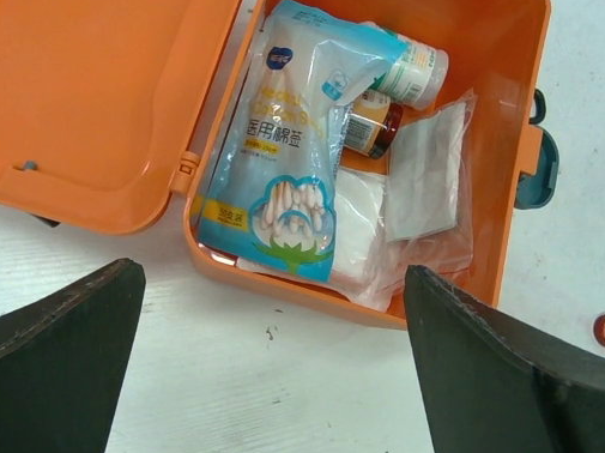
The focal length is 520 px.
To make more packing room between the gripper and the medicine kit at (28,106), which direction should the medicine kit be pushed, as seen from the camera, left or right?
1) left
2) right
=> 1
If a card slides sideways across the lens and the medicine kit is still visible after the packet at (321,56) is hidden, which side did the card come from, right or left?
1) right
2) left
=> 1
